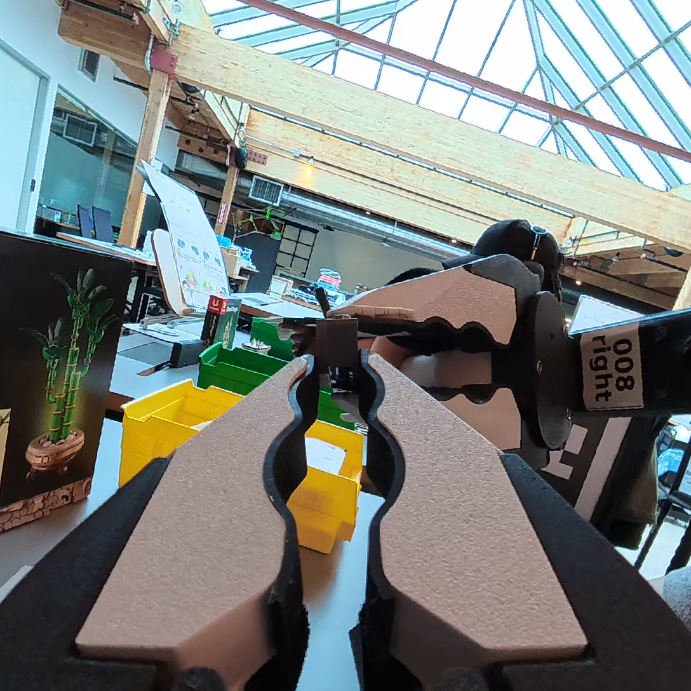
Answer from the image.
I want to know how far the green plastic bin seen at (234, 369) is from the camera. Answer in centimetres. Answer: 86.9 cm.
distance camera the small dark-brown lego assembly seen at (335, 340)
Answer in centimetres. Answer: 13.2 cm.
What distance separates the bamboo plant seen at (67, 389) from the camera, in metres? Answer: 0.480 m.
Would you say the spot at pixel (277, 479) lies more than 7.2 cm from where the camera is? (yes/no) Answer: Yes.
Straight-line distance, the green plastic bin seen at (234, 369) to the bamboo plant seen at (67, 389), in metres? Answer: 0.396 m.
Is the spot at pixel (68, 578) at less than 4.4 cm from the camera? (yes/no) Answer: No.
